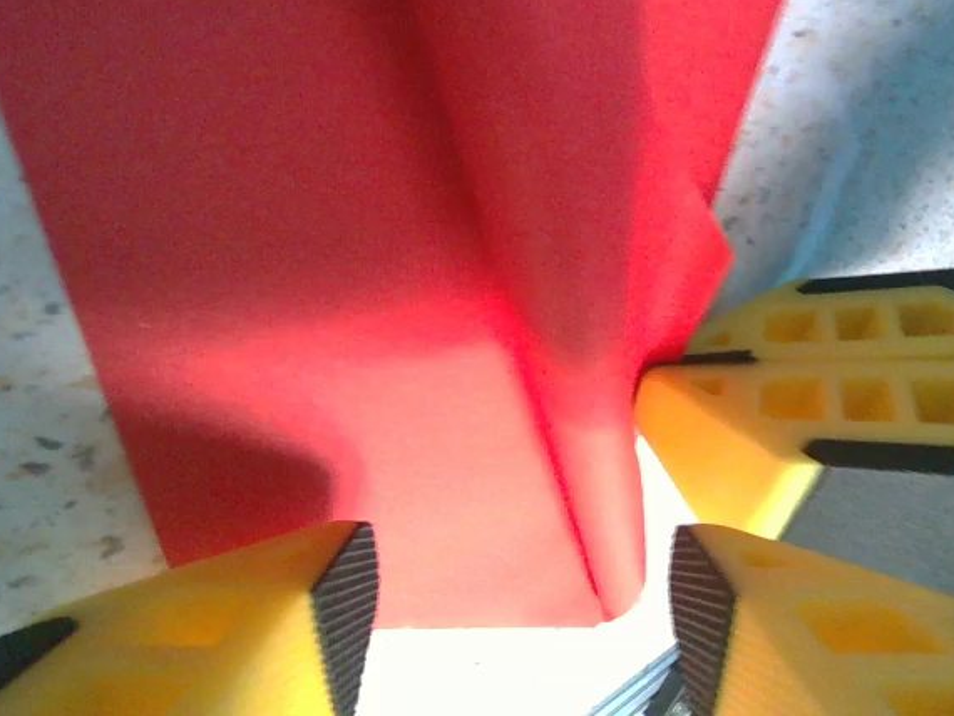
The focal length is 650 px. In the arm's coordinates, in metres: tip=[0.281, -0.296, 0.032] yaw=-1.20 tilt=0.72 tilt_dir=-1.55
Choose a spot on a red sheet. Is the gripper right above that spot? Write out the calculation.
Red sheet: pixel (374, 173)
Where the gripper would land: (440, 459)
Offset right in the picture: about -0.004 m
Offset up in the picture: about 0.053 m
Picture right, in the arm's axes = (cos(yaw), sin(yaw)) = (cos(-1.20), sin(-1.20)) = (0.362, -0.932)
Picture up, in the arm's axes = (-sin(yaw), cos(yaw)) = (0.932, 0.362)
Move = offset right * picture right + offset up * picture up = -0.004 * (0.362, -0.932) + 0.053 * (0.932, 0.362) = (0.048, 0.023) m
Target = tip + move = (0.281, -0.296) + (0.048, 0.023) = (0.329, -0.273) m
Length of the move = sqrt(0.048^2 + 0.023^2) = 0.053 m
Lined up (within 0.02 m)? 0.053 >= 0.02, so no
